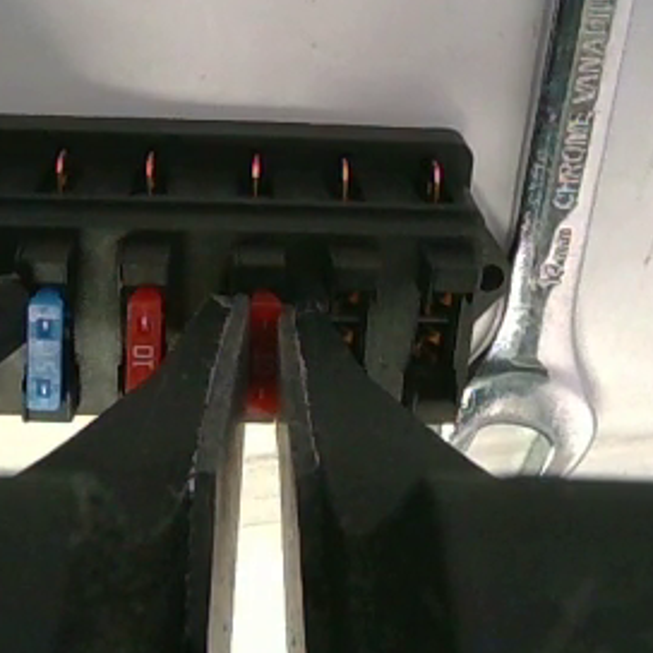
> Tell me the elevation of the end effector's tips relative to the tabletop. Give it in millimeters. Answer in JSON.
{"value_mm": 30}
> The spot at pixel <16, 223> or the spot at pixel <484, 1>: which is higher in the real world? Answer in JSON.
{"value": "spot at pixel <16, 223>"}
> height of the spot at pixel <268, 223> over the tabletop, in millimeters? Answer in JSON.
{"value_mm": 22}
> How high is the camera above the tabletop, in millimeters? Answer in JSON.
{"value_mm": 159}
